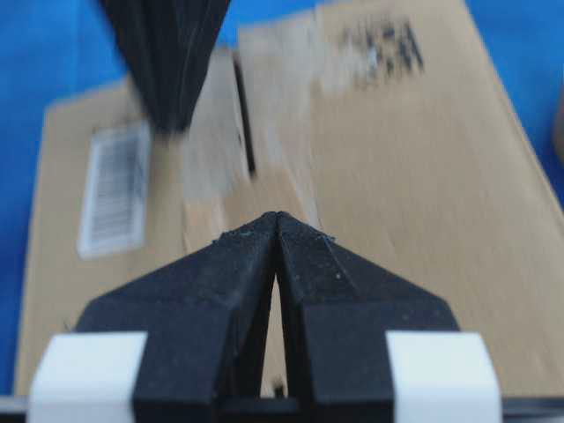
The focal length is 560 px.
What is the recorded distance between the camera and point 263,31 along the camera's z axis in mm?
279

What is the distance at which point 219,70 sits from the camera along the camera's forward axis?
26.7cm

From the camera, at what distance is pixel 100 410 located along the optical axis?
0.195ft

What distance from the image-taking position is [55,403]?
60 millimetres

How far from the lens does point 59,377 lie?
61mm

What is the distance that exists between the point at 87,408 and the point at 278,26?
24.7cm

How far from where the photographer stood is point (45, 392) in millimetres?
60

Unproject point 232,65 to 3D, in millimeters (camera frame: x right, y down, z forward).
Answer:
(-19, -68, 269)

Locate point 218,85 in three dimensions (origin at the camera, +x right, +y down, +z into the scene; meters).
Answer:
(-0.025, -0.057, 0.261)

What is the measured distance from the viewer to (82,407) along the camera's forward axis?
0.196ft

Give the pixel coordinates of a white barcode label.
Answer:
(115, 189)

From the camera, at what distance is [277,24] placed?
28.1 cm
